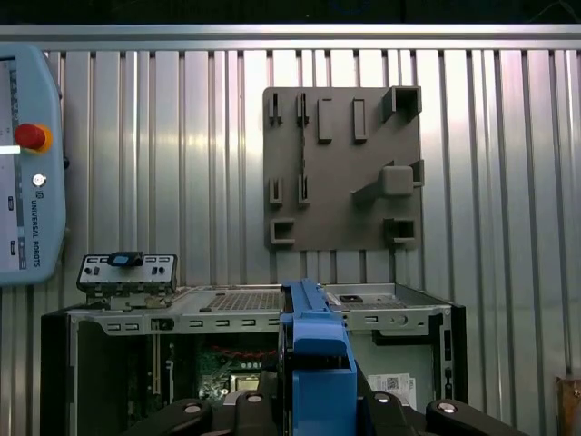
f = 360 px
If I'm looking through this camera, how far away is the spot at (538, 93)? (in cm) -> 49.8 cm.
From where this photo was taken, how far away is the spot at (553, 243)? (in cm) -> 49.1 cm.
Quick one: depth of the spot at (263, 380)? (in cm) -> 12.5 cm.
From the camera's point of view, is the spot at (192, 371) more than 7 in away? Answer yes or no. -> Yes.
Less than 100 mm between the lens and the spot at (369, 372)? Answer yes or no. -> No.
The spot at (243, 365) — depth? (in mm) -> 445 mm.
